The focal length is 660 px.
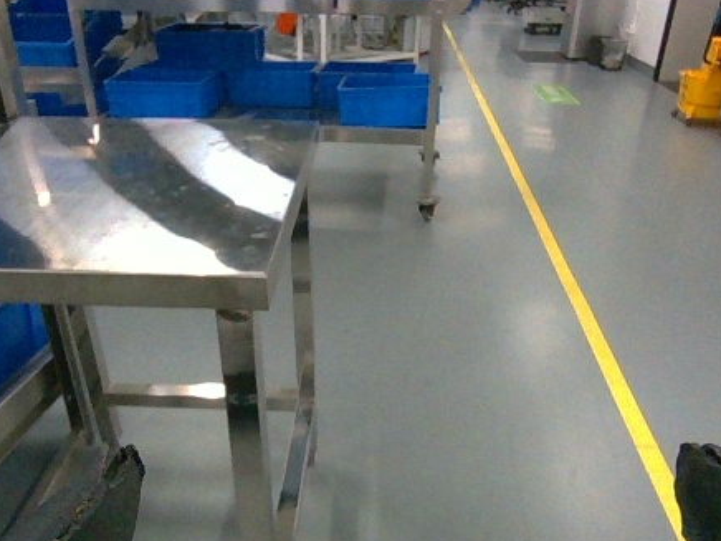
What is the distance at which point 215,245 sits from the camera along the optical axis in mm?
703

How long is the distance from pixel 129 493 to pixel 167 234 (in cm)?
66.7

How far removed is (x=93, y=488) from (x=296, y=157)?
3.104ft

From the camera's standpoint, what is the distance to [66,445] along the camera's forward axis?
1.448 meters

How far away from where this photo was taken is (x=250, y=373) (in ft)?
2.274

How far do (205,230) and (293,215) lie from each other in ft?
0.421

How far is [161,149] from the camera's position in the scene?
104.2cm

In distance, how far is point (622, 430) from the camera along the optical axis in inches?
65.62

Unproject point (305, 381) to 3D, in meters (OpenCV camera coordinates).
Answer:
(-0.118, 0.237, 1.400)

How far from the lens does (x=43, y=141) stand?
1.082 meters

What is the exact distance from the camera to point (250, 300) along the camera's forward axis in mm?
641

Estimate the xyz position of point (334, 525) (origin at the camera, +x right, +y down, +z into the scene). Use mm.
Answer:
(-54, 535, 1354)

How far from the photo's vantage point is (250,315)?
658 mm

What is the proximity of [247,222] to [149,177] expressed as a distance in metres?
0.232

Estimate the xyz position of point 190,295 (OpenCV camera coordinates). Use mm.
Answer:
(-164, 25, 642)

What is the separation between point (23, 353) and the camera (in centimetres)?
141.7
